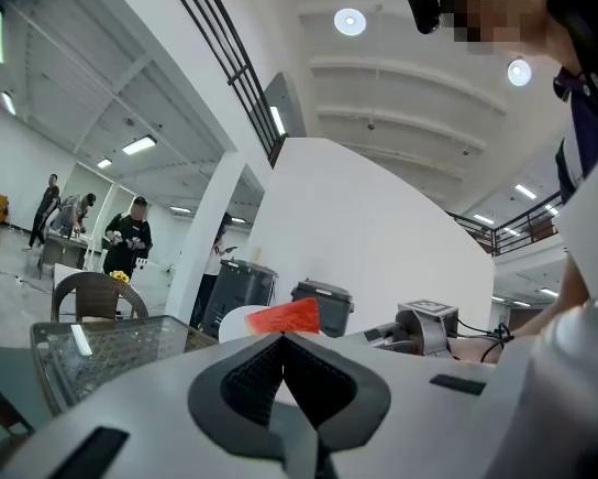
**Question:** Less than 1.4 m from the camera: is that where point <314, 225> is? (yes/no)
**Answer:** no

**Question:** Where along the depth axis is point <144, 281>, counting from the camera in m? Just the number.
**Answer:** 2.85

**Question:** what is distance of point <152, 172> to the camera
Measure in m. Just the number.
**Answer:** 2.86

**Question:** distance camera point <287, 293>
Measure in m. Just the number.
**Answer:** 2.21

